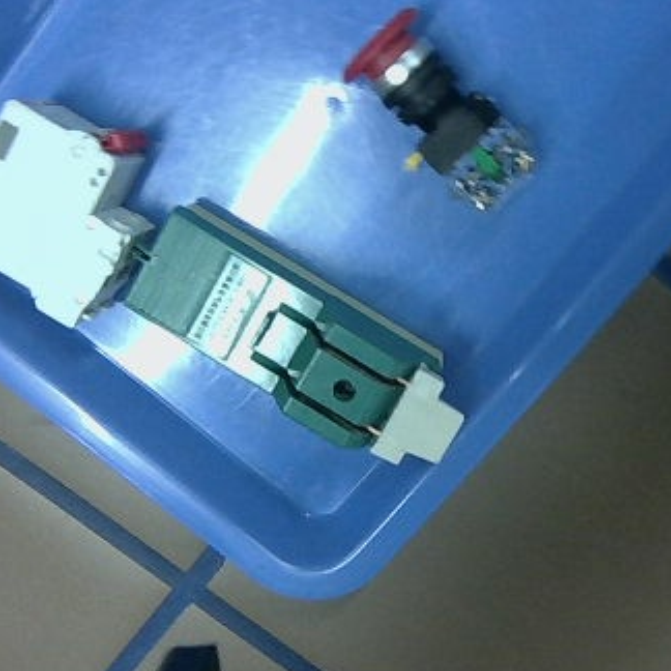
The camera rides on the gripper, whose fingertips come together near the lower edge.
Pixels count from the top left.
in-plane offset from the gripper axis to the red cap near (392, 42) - left by 2.6 cm, then up by 13.4 cm
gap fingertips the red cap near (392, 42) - 23.3 cm
